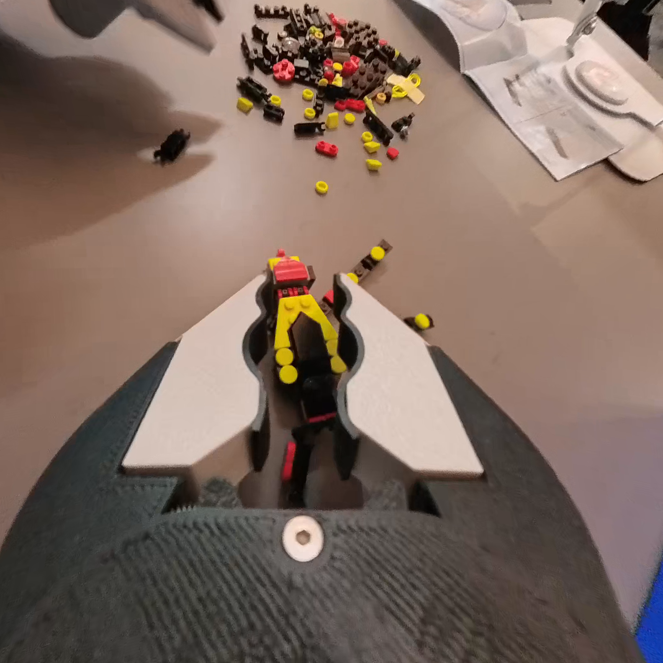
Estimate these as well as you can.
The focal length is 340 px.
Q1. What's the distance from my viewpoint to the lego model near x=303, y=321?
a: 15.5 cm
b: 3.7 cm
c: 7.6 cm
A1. a

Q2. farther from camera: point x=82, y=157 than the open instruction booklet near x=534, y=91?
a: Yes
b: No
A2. b

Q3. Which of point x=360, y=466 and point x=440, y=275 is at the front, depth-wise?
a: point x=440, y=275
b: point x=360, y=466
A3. b

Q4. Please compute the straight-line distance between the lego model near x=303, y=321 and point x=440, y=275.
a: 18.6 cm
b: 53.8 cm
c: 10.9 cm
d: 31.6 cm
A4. c

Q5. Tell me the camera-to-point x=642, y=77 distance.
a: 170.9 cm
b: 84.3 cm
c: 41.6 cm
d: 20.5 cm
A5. c

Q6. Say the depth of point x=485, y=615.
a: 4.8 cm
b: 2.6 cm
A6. a

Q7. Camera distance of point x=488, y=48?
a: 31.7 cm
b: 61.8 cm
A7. a

